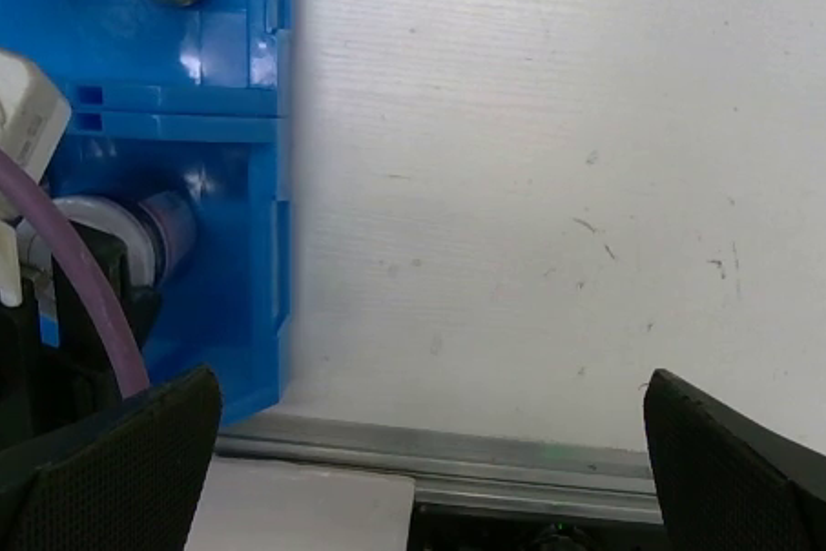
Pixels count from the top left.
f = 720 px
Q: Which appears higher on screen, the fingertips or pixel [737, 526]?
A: the fingertips
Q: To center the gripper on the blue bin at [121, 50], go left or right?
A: left
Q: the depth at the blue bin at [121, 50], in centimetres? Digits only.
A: 38.8
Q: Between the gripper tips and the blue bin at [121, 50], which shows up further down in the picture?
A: the gripper tips
